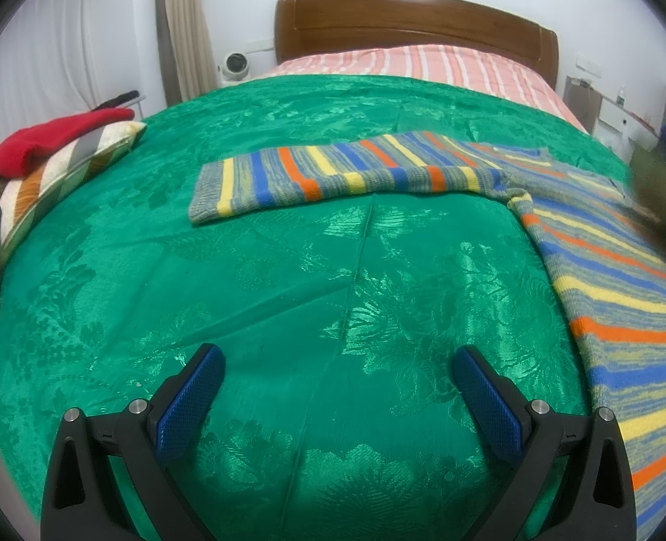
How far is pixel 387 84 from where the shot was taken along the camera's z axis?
61.7 cm

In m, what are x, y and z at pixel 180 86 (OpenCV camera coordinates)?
(-1.187, -1.424, 1.539)

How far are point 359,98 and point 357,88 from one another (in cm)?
11.4

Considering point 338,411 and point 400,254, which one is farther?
point 400,254

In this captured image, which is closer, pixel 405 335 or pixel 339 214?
pixel 405 335

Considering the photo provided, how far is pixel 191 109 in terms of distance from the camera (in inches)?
19.19

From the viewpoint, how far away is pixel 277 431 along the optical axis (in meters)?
0.078

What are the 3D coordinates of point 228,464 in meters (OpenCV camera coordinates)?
(-0.034, 0.063, 0.068)

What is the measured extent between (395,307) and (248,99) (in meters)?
0.547

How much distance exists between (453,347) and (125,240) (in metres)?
0.208

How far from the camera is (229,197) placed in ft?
0.552

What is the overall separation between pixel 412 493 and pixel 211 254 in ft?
0.463

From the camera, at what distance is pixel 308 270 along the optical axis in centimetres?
12.8

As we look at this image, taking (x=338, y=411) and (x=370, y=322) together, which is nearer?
(x=338, y=411)

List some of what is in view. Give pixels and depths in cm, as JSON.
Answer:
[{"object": "green bedspread", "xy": [294, 287], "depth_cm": 12.0}]

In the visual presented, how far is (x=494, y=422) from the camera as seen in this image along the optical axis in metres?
0.063

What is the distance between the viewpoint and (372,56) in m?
1.176

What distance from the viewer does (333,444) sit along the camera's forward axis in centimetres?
7.5
